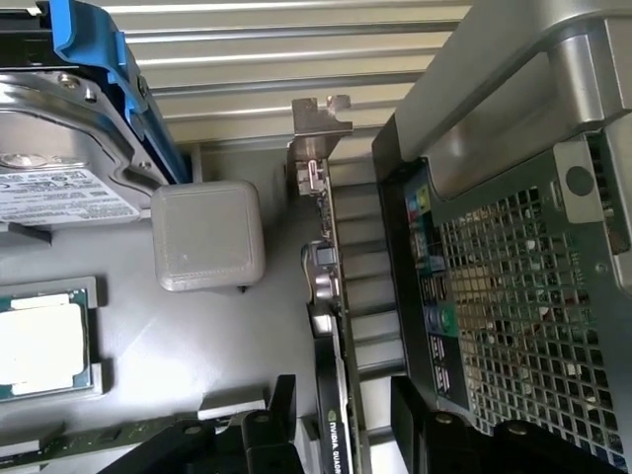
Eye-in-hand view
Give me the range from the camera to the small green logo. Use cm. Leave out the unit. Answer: 16.0
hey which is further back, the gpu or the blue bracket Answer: gpu
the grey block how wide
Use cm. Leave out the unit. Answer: 2.9
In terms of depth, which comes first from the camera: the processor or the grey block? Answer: grey block
